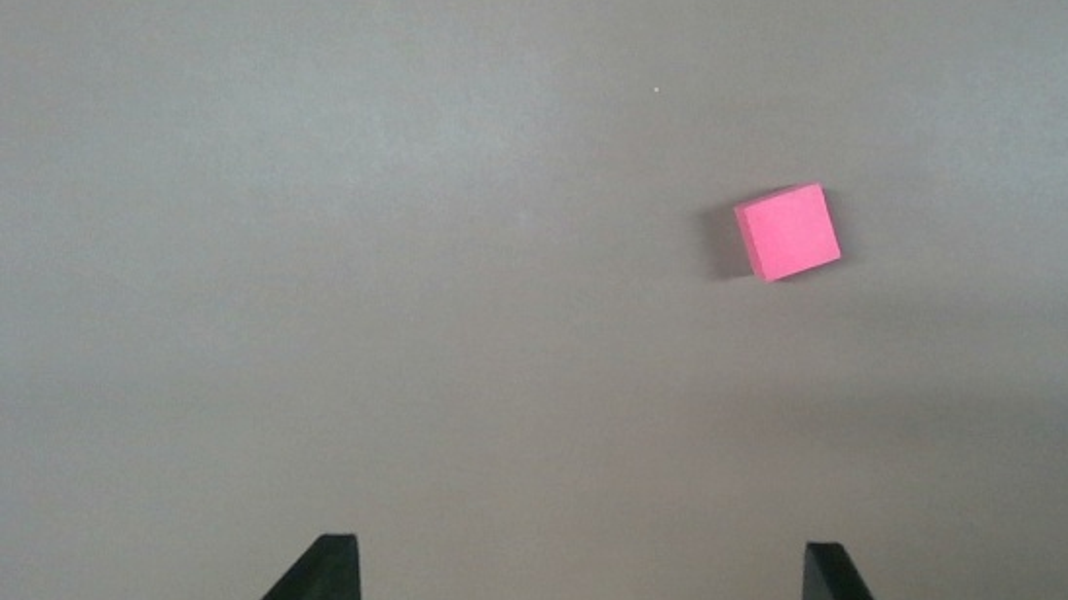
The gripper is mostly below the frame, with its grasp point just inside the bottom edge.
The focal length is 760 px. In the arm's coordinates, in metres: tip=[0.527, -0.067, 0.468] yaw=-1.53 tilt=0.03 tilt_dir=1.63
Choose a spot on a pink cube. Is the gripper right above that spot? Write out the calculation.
Pink cube: pixel (786, 226)
Spot straight below the gripper: (634, 322)
Error right in the image ≈ 0.117 m
Error up in the image ≈ 0.078 m
Image right, in the arm's axes = (cos(yaw), sin(yaw)) = (cos(-1.53), sin(-1.53)) = (0.041, -0.999)
Image up, in the arm's axes = (-sin(yaw), cos(yaw)) = (0.999, 0.041)
Move = error right × image right + error up × image up = 0.117 × (0.041, -0.999) + 0.078 × (0.999, 0.041) = (0.083, -0.114) m
Goal = tip + move = (0.527, -0.067) + (0.083, -0.114) = (0.610, -0.181) m
Distance to move = √(0.083² + (-0.114)²) = 0.141 m
Lined up (within 0.02 m)? 0.141 ≥ 0.02, so no
